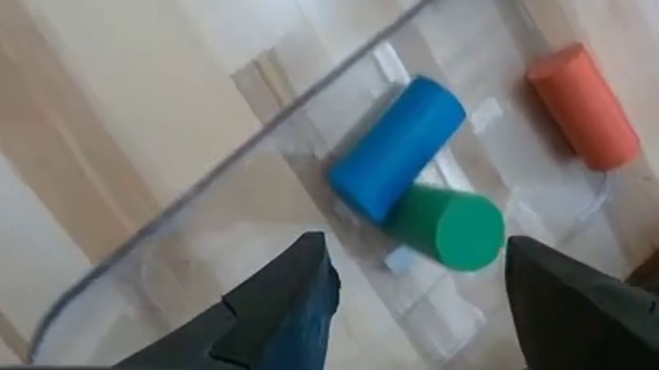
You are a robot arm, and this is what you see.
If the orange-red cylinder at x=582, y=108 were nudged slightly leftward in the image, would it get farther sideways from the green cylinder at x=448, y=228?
no
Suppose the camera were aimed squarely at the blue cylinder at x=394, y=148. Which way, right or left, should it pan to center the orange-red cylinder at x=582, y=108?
right
